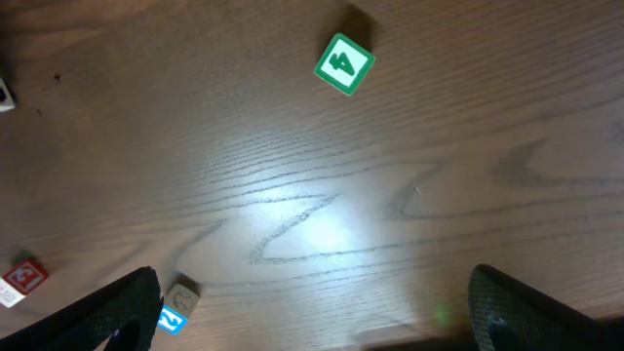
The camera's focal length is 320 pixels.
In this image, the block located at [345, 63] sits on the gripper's right.
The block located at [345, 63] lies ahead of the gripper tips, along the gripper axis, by 14.1 centimetres.
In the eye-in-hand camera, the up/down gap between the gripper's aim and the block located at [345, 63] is 5.1 centimetres up.
